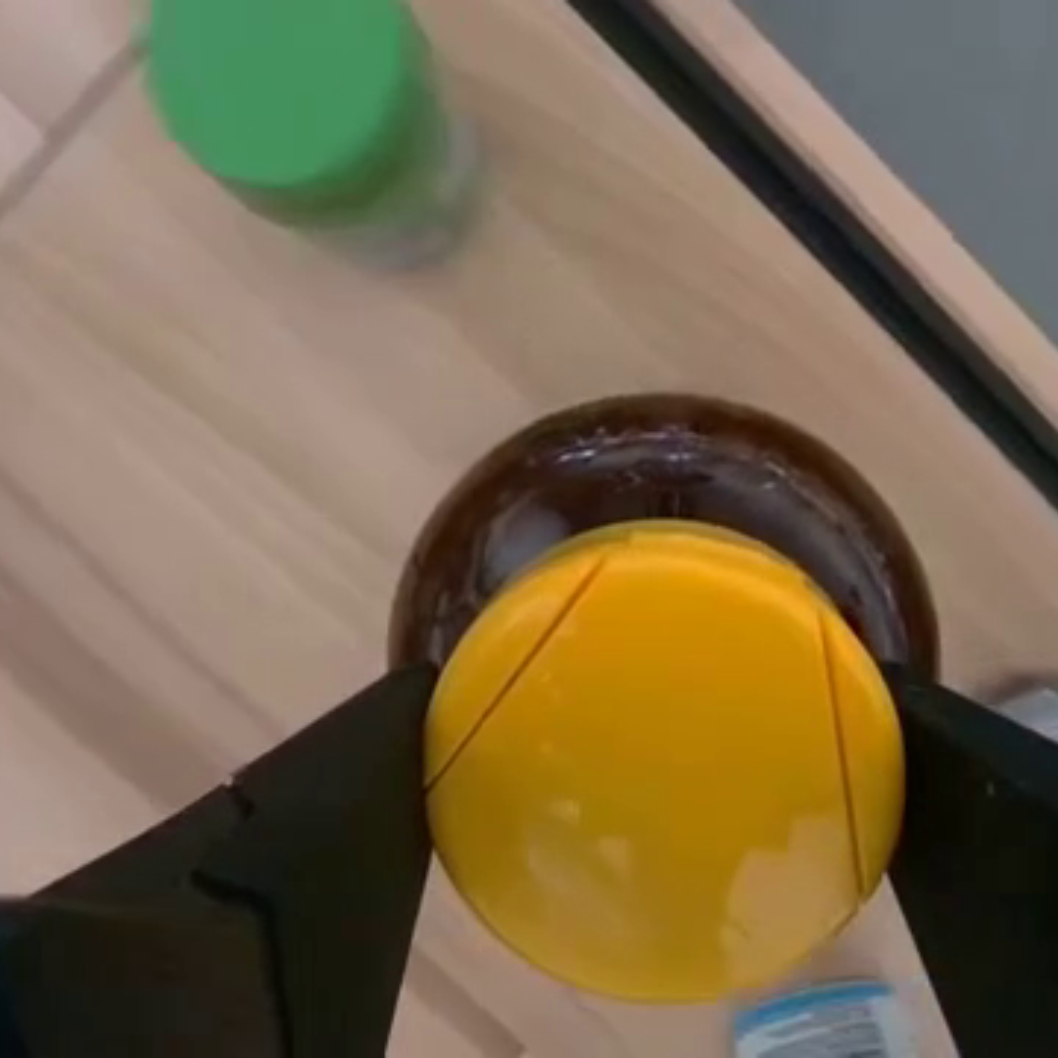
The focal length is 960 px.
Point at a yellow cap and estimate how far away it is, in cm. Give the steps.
Location: (665, 739)
Edge pixels: (515, 585), (810, 954)
Size in pixels = sqrt((810 - 515)^2 + (954 - 585)^2) = 472 px
Physical size ≈ 4.6 cm
Distance from the camera = focal length * physical size / size in pixels = 960 * 4.6 / 472 = 9.4 cm
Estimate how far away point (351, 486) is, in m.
0.27
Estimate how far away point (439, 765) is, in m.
0.09
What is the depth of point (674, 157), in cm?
24.7
